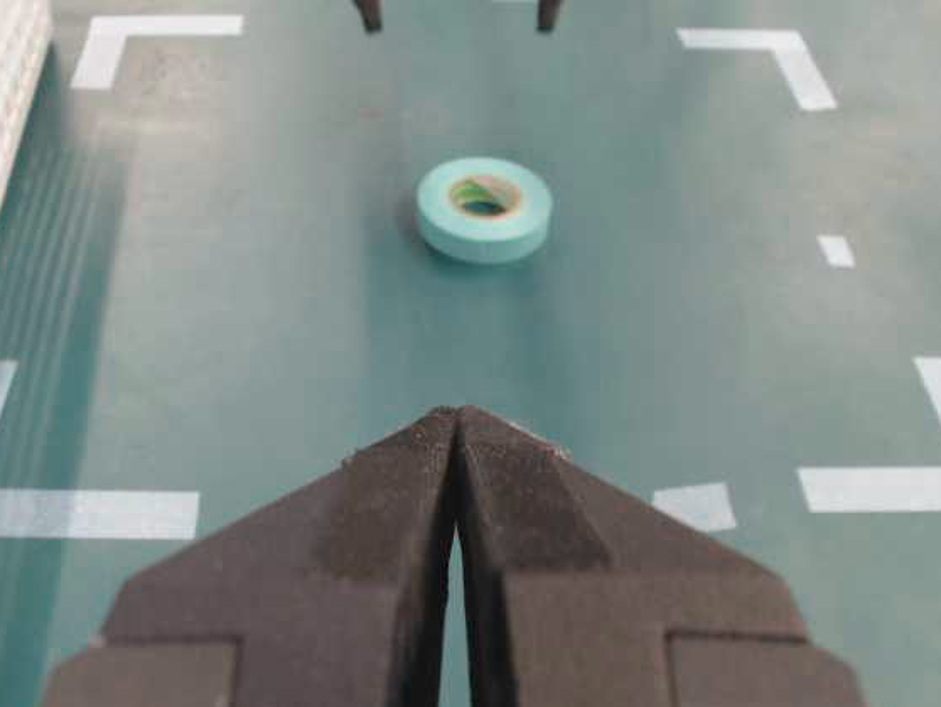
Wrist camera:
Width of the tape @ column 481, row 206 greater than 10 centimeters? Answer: No
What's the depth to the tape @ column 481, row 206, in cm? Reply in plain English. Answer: It's 42.1 centimeters away.
